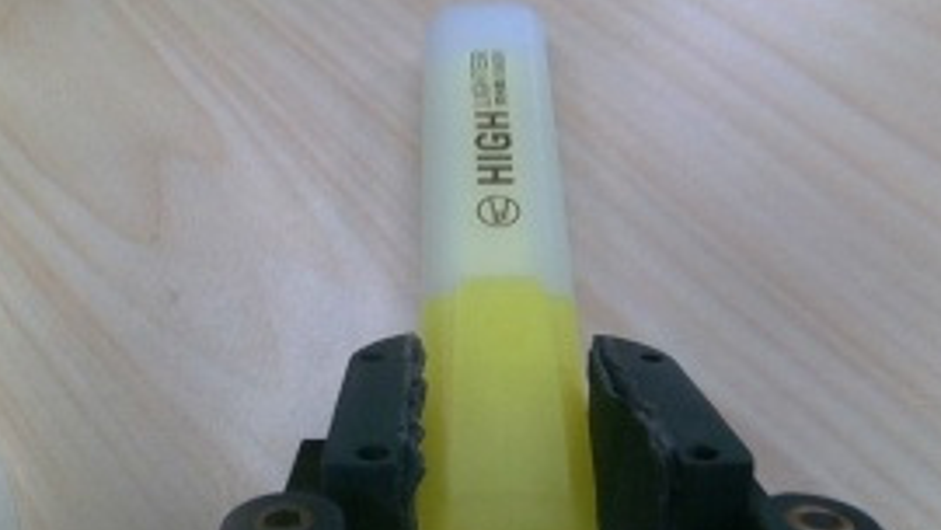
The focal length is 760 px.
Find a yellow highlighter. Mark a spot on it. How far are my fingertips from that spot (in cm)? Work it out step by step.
Where the fingertips would meet: at (497, 398), depth ≈ 11.2 cm
Yellow highlighter: at (500, 287), depth ≈ 10.9 cm
Ahead = object depth - fingertip depth = 10.9 - 11.2 = -0.3 cm
Right of the fingertips ≈ 0.0 cm
Down from the fingertips ≈ -1.6 cm
Total distance = √(ahead² + right² + down²) = √((-0.3)² + 0.0² + (-1.6)²) = 1.6 cm
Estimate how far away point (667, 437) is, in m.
0.08
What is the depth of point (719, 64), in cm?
16.9
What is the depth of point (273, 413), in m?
0.13
